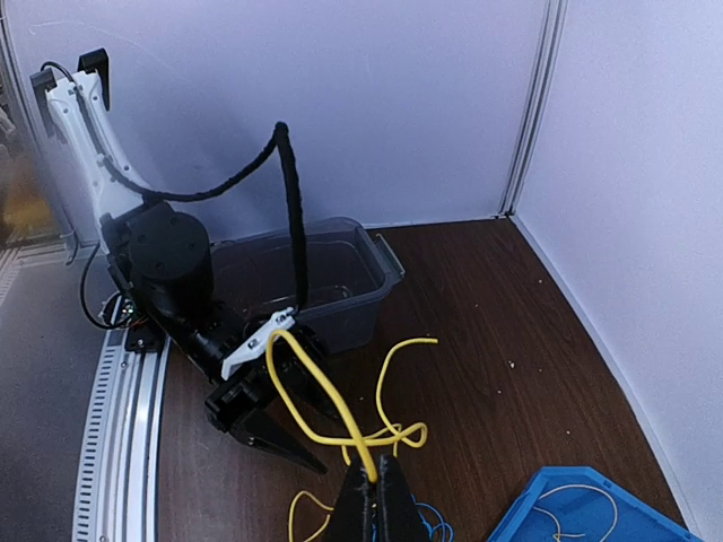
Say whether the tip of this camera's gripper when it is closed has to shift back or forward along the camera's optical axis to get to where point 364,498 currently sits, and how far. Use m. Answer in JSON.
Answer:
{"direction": "back", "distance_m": 0.022}

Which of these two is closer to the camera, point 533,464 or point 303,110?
point 533,464

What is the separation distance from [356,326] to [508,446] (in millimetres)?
269

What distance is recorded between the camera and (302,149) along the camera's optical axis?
694 millimetres

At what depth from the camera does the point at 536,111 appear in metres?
0.698

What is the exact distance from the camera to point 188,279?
9.05 inches

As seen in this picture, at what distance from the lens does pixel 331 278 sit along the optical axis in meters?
0.642

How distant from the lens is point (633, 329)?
0.523 metres

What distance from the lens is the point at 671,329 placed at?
44.1 centimetres

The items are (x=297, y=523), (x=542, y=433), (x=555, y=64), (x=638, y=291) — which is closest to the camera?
(x=297, y=523)

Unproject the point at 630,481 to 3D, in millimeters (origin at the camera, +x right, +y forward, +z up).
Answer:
(377, 398, -305)

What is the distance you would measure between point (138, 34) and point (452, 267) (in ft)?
2.288

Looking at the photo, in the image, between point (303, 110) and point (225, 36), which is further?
point (303, 110)

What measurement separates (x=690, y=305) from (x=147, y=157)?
93.6 centimetres

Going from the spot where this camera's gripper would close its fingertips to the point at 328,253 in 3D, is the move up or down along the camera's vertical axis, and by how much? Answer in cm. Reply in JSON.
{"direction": "up", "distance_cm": 7.8}

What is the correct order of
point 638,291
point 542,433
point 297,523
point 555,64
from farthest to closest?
point 555,64 → point 638,291 → point 542,433 → point 297,523

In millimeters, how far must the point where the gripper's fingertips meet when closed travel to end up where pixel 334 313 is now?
380

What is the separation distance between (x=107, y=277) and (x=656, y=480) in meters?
1.015

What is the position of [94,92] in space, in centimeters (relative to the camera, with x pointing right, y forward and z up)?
(-27.1, 28.6, 17.5)

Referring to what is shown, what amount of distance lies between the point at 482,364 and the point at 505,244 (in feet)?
1.009

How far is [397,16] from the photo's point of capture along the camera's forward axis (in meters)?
0.550

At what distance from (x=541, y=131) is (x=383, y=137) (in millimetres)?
337

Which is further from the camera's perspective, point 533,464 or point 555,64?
point 555,64

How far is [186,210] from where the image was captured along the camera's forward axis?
0.730m

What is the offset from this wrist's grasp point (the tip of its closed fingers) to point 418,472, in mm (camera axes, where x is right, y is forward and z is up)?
(63, 339, -201)

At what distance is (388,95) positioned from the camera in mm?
651

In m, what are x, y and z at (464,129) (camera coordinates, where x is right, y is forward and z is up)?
(0.198, 0.727, 0.282)
